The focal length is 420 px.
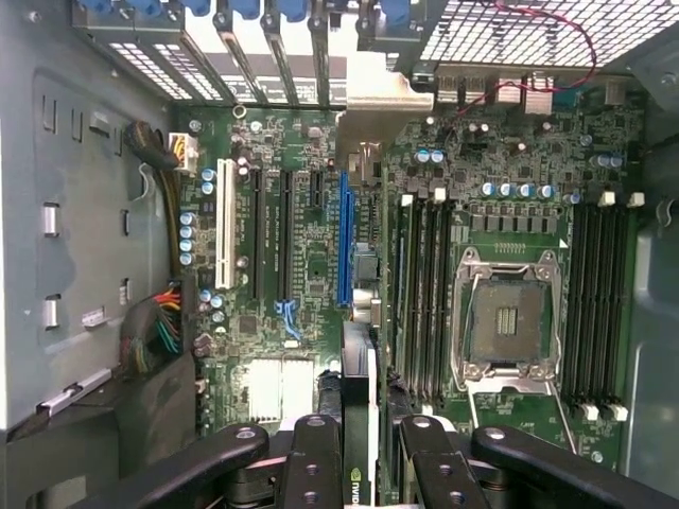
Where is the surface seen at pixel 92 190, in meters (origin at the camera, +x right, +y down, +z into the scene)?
(-0.119, -0.033, 0.200)

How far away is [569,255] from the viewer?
293mm

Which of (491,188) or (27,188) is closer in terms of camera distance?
(27,188)

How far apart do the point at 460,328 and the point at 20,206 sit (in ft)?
0.84

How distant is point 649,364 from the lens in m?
0.28

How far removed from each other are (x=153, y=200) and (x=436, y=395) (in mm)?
232

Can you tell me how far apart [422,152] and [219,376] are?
0.21 meters

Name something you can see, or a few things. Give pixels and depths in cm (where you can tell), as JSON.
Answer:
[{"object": "CPU socket", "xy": [509, 318], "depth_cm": 29.4}, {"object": "motherboard", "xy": [286, 159], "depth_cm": 28.7}, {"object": "gpu", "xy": [357, 483]}]

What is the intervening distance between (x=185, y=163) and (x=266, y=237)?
0.07m

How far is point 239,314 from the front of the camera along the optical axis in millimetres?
292

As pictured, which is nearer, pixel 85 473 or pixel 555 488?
pixel 555 488

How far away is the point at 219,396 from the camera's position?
296 millimetres

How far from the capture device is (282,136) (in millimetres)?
286

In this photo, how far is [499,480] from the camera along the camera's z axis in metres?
0.09

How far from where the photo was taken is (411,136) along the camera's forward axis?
0.29 m

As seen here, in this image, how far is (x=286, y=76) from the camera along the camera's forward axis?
0.753 feet

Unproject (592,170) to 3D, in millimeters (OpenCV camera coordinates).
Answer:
(178, -62, 290)
